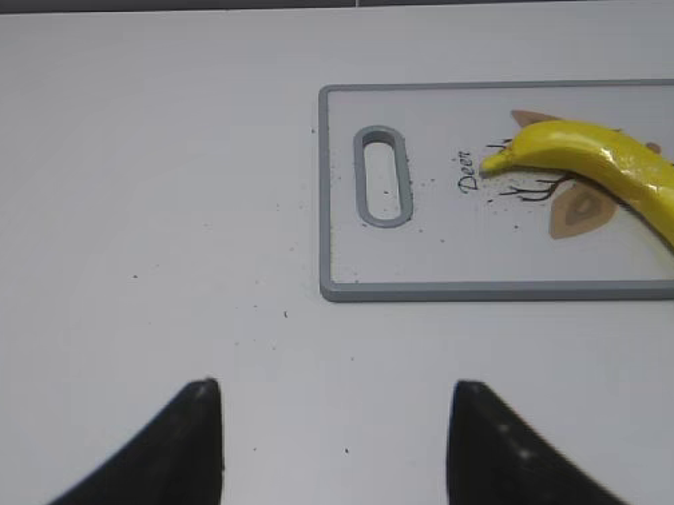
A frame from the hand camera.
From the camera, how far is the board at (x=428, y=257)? 44.1 cm.
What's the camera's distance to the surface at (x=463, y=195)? 48.0 cm.
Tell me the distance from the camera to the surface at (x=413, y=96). 56.0 cm.
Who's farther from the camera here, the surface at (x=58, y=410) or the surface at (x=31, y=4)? The surface at (x=31, y=4).
